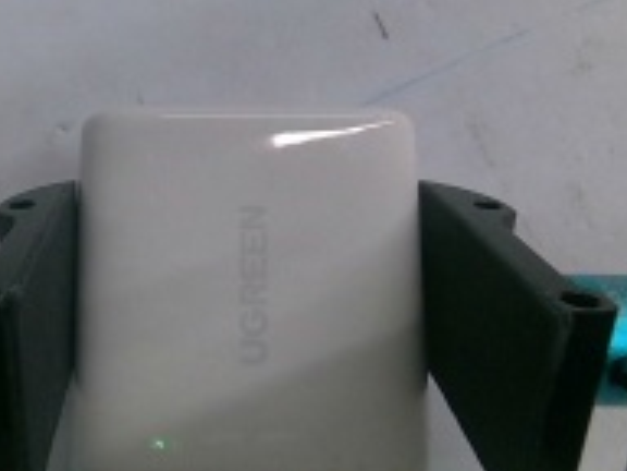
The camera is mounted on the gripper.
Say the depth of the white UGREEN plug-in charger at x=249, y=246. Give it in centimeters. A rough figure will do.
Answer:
About 8 centimeters
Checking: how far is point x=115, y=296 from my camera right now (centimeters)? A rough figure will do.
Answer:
About 8 centimeters
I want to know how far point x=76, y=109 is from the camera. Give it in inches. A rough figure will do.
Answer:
About 5 inches
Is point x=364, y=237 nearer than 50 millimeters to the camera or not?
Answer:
Nope
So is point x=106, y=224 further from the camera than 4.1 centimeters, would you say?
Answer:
Yep
